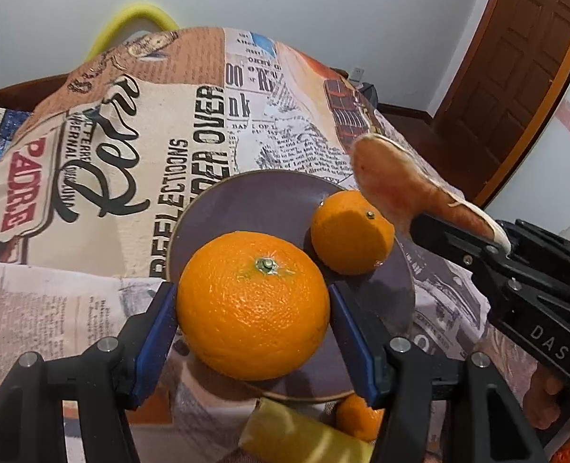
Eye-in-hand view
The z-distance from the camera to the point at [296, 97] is 447 mm.
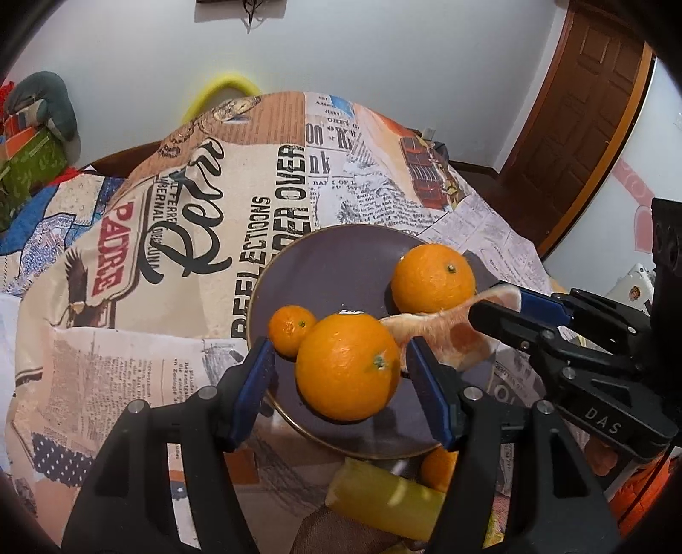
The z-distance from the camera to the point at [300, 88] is 1071 mm.
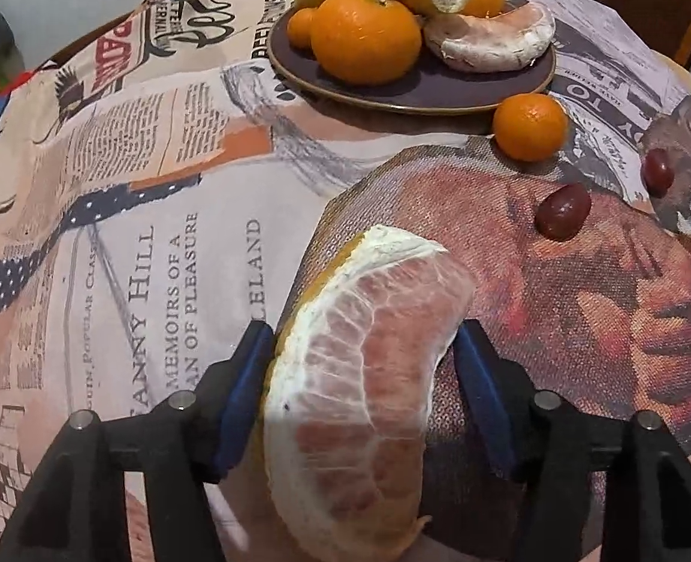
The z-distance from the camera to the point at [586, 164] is 151 mm.
